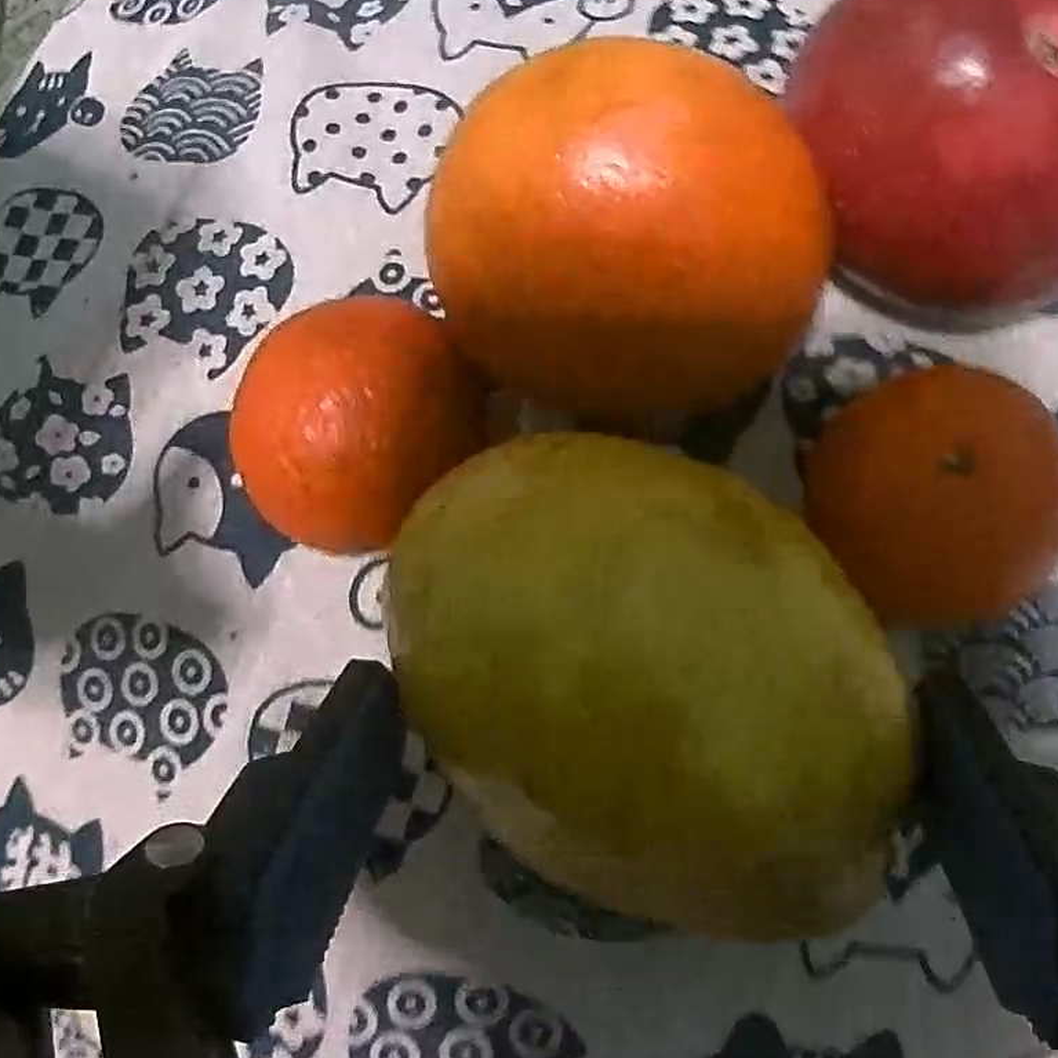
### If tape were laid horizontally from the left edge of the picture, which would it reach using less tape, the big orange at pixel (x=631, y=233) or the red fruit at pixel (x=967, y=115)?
the big orange

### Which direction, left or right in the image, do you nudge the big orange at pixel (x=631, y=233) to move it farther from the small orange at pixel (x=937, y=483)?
left

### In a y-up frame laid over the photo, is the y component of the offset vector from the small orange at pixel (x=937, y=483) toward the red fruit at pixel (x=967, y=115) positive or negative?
positive

